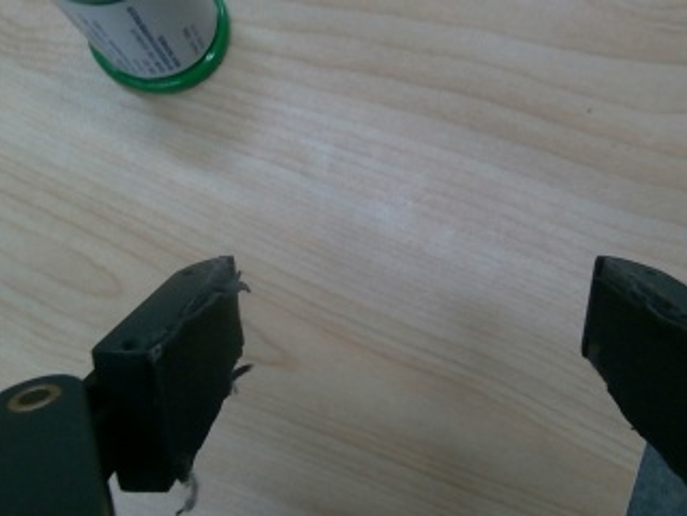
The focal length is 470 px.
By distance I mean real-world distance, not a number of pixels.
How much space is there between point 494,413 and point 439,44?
0.362 feet

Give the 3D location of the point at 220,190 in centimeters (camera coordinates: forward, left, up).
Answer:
(13.5, 3.5, 1.9)

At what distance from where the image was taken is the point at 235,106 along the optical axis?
0.453 ft

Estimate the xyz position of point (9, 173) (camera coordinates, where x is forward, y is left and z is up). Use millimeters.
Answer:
(135, 93, 24)

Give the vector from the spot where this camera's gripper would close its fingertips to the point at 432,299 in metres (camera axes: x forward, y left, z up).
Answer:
(0.019, -0.009, -0.003)

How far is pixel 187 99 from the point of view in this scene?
0.14 meters

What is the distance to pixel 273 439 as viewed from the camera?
12.6cm

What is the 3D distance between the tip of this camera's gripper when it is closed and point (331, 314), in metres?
0.03

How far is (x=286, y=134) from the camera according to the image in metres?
0.14

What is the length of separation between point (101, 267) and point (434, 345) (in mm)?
94

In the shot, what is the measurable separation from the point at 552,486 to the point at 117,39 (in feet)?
0.53

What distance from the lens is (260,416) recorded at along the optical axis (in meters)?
0.13

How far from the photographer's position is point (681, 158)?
5.37 inches

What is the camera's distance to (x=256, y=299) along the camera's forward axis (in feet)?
0.43

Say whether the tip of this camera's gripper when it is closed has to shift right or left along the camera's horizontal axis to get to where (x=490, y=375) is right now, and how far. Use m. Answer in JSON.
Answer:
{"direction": "right", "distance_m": 0.025}

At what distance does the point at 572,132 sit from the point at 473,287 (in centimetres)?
5.7

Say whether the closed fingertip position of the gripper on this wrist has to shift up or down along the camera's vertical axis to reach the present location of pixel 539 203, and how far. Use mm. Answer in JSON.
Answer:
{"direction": "up", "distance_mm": 25}

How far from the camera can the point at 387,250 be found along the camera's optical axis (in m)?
0.13

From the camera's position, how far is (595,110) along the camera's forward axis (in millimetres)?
138

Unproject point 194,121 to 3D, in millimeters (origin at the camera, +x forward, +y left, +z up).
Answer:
(137, 43, 39)

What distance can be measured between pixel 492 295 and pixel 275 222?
0.214 feet
